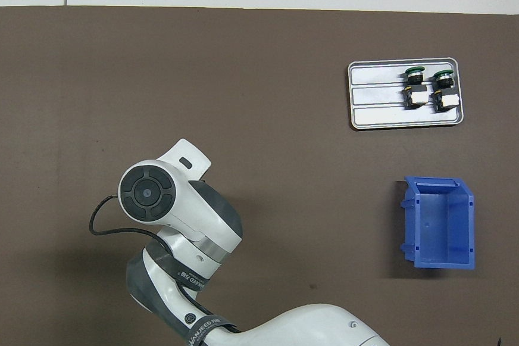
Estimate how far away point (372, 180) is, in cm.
85.7
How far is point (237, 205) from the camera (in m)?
0.851
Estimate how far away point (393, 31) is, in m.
0.885
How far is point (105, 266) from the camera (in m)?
0.839
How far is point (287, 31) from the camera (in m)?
0.882
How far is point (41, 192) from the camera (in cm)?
84.4
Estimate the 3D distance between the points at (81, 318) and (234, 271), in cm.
32.2
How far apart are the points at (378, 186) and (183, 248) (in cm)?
49.8
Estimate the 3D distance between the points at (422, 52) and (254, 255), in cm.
56.6
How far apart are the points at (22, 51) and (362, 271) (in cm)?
85.9
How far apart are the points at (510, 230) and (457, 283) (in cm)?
15.7
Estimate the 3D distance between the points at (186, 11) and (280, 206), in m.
0.470
